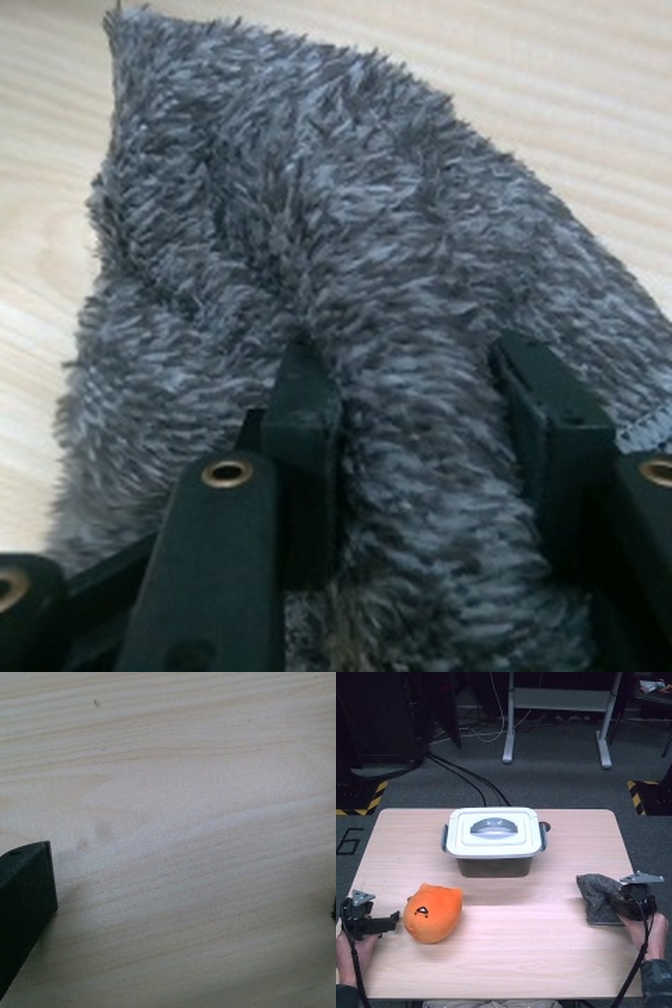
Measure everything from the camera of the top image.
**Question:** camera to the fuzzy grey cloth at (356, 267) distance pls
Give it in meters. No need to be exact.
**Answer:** 0.09 meters

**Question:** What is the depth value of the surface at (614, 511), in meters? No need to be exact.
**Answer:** 0.07 meters

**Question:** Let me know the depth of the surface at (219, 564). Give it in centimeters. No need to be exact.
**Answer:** 6 centimeters

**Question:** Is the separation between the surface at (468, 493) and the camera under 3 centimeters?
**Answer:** no

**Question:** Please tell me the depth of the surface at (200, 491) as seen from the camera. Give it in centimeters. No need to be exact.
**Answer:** 7 centimeters

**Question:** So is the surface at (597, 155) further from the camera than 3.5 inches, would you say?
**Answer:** yes

